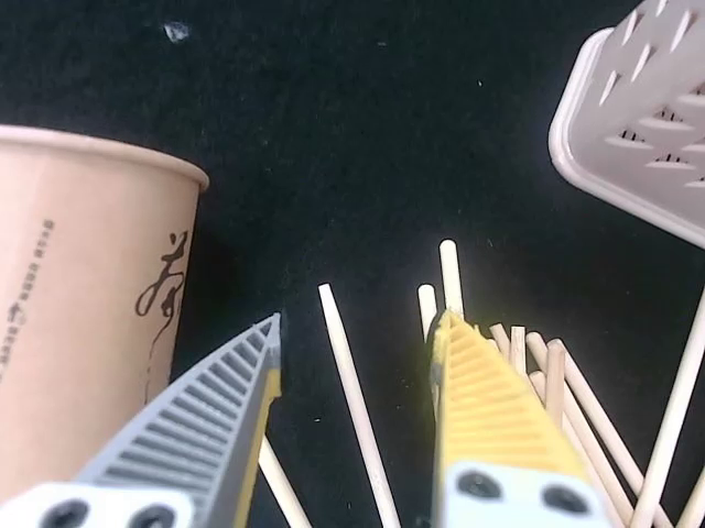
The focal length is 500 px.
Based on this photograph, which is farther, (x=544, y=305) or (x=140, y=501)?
(x=544, y=305)

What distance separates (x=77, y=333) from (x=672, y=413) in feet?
0.665

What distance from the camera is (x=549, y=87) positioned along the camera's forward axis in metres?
0.205

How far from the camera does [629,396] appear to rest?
18.7 centimetres

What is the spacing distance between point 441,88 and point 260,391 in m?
0.146

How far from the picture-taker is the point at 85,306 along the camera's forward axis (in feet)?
0.393

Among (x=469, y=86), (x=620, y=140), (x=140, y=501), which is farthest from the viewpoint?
(x=469, y=86)

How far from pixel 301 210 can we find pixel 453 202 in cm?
5.9

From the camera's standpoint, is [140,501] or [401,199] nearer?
[140,501]

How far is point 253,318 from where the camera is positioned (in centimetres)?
17.8

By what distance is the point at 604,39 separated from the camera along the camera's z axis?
20.1 centimetres

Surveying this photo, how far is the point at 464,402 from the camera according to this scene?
9.9cm

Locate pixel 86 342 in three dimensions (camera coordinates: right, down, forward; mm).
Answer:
(-61, 20, 121)

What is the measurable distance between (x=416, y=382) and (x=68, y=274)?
118mm

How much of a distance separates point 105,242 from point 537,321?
15.0cm

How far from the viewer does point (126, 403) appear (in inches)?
5.06

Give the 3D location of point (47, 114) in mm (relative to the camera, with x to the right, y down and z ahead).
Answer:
(-106, -52, 183)

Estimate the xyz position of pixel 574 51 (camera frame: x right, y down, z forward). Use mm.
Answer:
(97, -86, 209)

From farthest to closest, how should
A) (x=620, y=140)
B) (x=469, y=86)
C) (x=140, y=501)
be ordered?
1. (x=469, y=86)
2. (x=620, y=140)
3. (x=140, y=501)

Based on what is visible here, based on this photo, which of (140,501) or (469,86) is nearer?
(140,501)

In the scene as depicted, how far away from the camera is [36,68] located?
0.609 ft

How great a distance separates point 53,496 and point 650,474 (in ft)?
0.640

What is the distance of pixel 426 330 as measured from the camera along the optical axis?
0.183m
